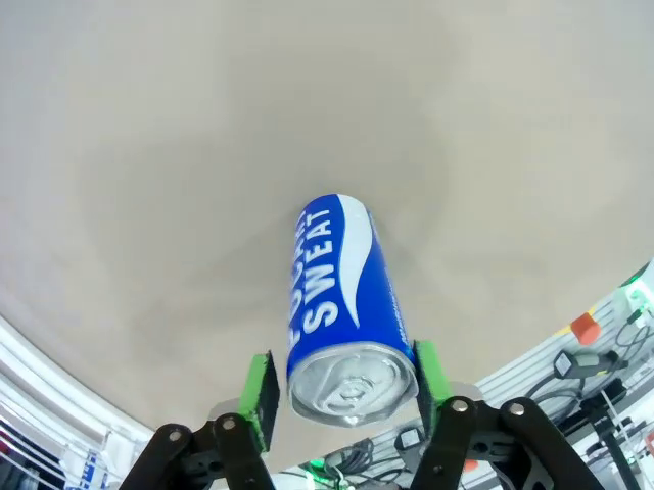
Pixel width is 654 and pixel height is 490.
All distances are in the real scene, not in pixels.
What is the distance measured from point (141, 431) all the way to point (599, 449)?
93.2cm

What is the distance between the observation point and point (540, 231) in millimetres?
262

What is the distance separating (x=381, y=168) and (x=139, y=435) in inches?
15.11

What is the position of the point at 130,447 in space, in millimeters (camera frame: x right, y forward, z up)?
(-230, 336, -207)

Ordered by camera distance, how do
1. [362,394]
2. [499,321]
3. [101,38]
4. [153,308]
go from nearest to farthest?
[362,394] → [101,38] → [153,308] → [499,321]

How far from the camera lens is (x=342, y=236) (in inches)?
6.88

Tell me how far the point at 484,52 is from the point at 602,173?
5.73 inches

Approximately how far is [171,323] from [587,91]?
14.39 inches

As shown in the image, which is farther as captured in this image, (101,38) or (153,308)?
(153,308)

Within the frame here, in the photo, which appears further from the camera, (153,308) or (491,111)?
(153,308)

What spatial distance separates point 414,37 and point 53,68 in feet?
0.73

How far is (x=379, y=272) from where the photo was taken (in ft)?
0.52

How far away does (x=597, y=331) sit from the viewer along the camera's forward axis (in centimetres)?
40.4

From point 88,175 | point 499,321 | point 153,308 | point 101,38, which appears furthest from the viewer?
point 499,321

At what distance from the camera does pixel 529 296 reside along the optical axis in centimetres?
30.0

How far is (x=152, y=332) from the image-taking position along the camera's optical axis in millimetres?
281

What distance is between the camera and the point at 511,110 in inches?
8.23

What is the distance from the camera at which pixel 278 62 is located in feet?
0.60

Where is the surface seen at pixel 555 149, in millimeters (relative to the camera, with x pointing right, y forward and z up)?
(160, 226, 83)

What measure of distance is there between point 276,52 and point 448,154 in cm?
12.3

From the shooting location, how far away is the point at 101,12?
0.15 meters

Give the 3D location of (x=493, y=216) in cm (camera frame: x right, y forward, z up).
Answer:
(11.6, 25.2, 3.4)

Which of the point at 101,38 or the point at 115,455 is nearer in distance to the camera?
the point at 101,38
